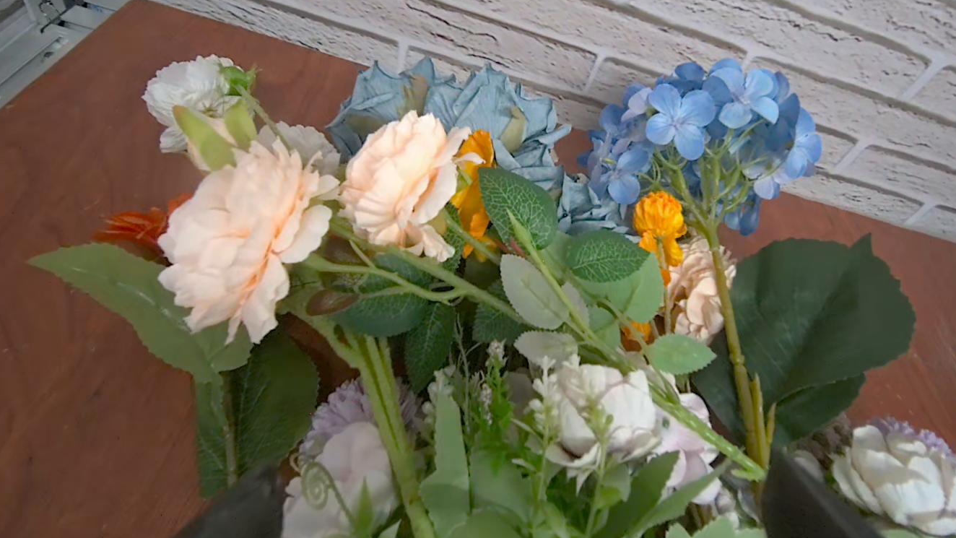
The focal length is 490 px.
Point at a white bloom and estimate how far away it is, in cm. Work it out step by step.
Location: (250, 224)
Opposite edges: (180, 205), (287, 264)
Apparent span = sqrt((287 - 180)^2 + (264 - 205)^2) = 122 px
Real span: about 4.4 cm
Distance = focal length * real span / apparent span = 490 * 4.4 / 122 = 17.7 cm
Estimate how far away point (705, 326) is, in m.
0.33
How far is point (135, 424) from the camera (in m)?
0.24
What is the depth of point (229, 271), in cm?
16.8
